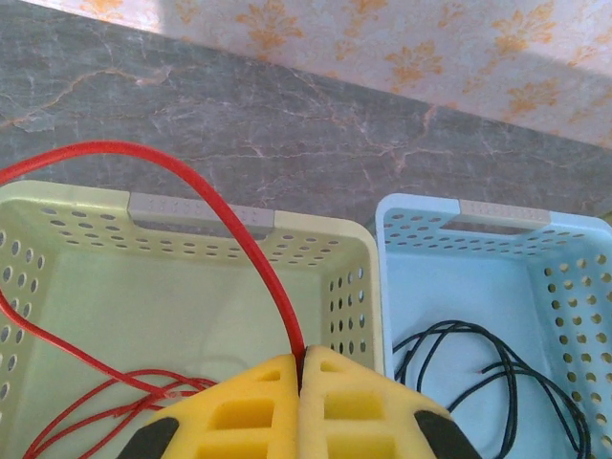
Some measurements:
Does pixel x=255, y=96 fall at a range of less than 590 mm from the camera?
yes
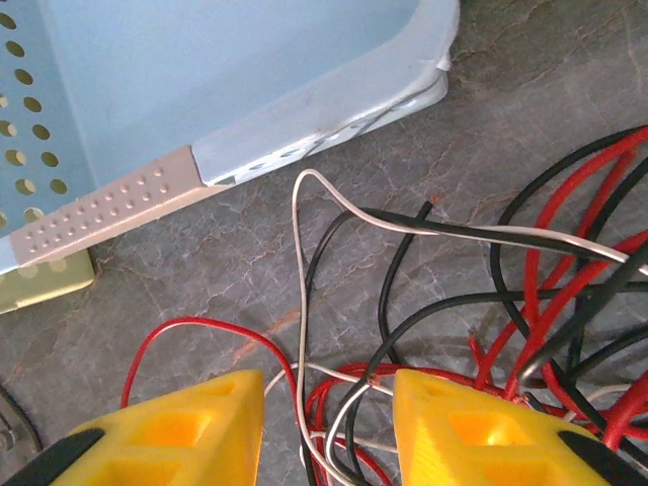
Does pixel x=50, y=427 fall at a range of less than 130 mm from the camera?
no
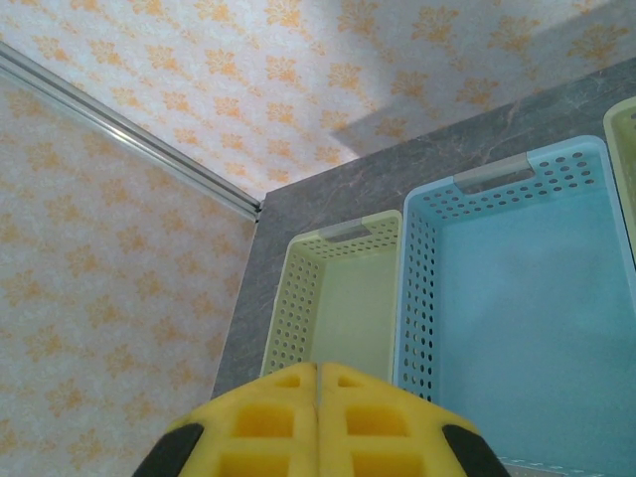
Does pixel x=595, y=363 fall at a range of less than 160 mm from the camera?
no
